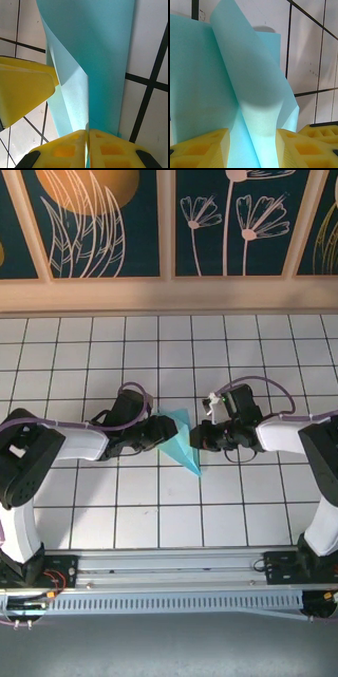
Measured from the fingertips, the sheet at pixel x=208, y=70 is 0.051 meters away.
